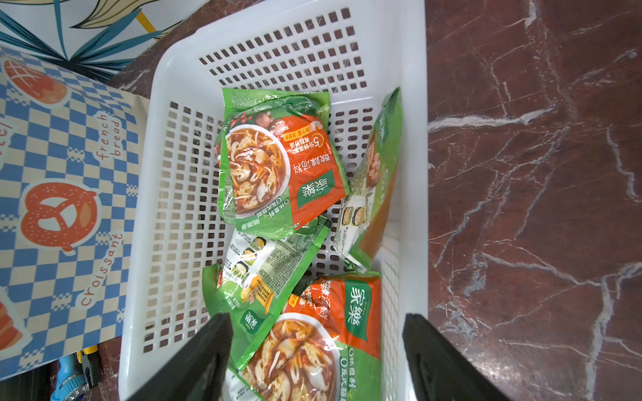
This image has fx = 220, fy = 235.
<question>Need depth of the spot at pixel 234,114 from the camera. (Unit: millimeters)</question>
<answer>~262 mm</answer>
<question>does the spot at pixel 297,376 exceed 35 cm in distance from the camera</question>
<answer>no</answer>
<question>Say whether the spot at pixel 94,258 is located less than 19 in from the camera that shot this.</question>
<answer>yes</answer>
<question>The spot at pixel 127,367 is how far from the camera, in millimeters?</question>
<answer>~216 mm</answer>
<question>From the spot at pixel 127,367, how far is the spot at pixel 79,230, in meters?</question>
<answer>~0.129 m</answer>
